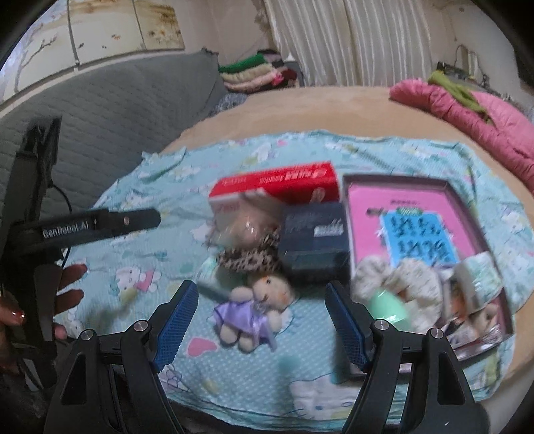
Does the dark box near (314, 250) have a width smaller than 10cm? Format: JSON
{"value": true}
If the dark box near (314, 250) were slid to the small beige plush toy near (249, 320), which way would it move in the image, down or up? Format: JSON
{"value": "down"}
